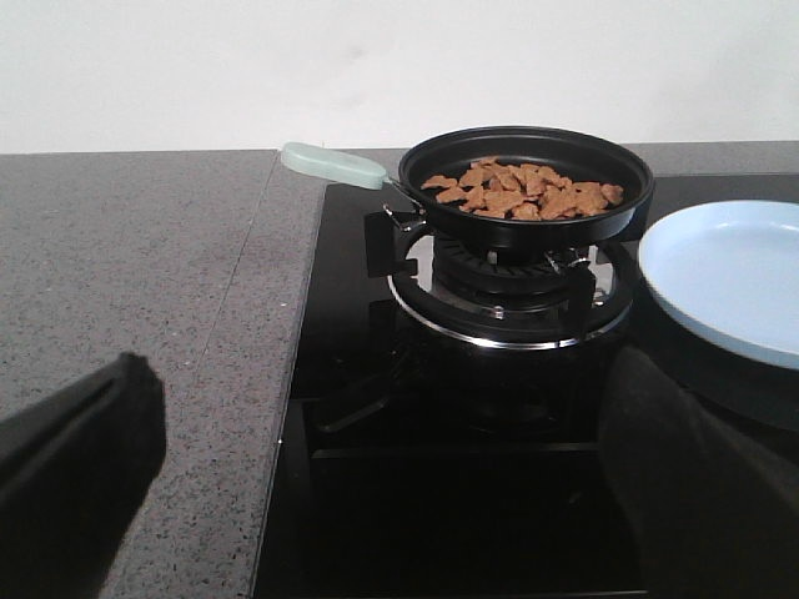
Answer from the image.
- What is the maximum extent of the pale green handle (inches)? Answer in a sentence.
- I'd put the pale green handle at 2.6 inches.
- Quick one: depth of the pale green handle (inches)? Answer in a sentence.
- The camera is 14.0 inches from the pale green handle.
